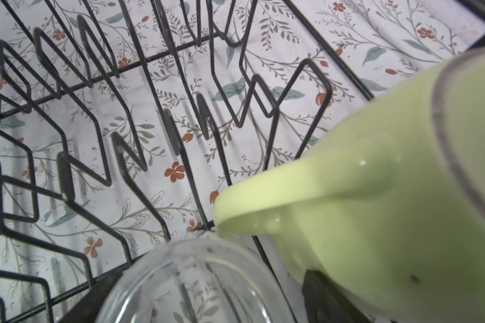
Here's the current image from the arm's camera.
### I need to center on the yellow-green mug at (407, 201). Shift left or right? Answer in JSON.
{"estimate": "right"}

